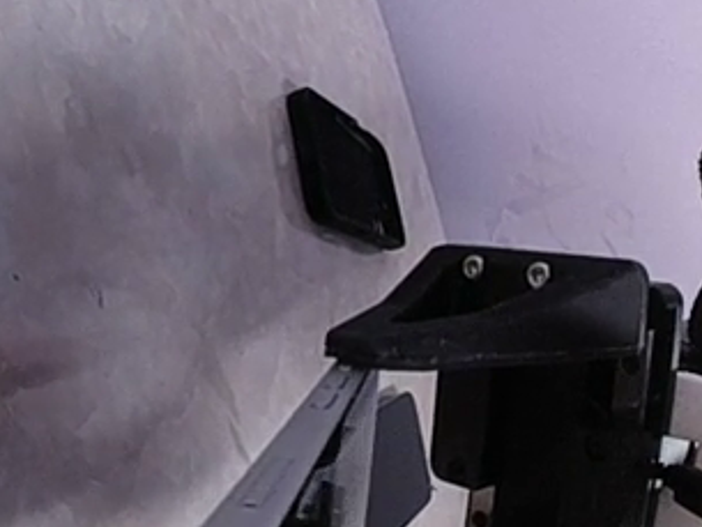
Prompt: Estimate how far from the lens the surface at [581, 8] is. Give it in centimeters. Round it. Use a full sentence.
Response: Seen from the camera, the surface at [581, 8] lies at a depth of 76 centimeters.

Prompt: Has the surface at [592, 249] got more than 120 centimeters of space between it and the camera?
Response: no

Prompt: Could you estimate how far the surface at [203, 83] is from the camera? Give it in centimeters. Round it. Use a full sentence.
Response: The camera sees the surface at [203, 83] at a depth of 34 centimeters.

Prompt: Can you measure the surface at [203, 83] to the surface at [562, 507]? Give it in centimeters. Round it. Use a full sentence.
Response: The segment joining the surface at [203, 83] and the surface at [562, 507] has a length of 22 centimeters.

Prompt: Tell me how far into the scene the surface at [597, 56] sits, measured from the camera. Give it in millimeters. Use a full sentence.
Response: The camera is separated from the surface at [597, 56] by 764 millimeters.

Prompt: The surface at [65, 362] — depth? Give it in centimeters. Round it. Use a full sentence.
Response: The distance between the lens and the surface at [65, 362] is 21 centimeters.

